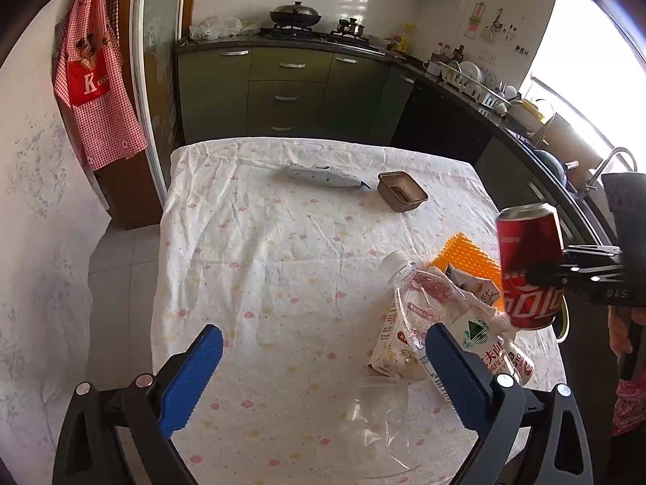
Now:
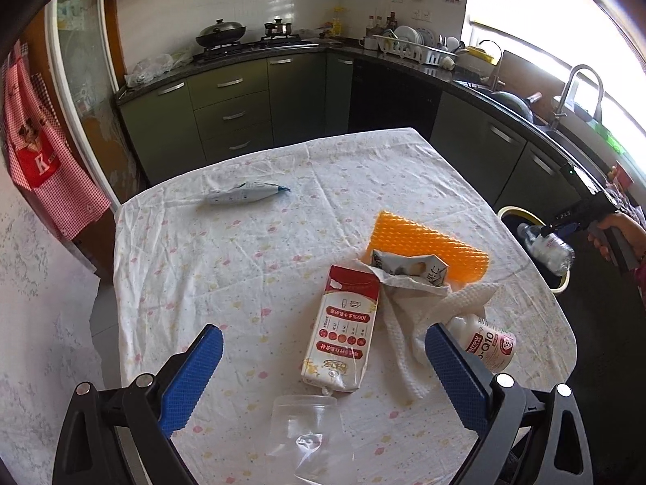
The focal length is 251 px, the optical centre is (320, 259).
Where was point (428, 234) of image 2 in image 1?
[489, 262]
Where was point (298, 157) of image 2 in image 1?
[375, 159]
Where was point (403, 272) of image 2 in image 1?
[465, 288]
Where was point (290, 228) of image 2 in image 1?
[366, 222]
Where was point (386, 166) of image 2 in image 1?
[446, 192]
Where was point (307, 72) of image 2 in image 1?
[367, 78]
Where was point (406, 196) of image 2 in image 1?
[461, 224]
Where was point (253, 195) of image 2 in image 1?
[336, 181]
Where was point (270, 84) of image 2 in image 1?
[330, 78]
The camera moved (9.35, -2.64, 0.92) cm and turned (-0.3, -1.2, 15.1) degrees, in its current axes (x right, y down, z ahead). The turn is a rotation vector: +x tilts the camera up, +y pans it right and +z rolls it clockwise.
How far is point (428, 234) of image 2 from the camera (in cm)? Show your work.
Same point in image 1: (489, 262)
Lens distortion: too large to triangulate
Estimated depth ≈ 24.0 cm
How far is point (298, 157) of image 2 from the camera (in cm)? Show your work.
Same point in image 1: (375, 159)
Lens distortion: too large to triangulate
Estimated depth ≈ 39.7 cm
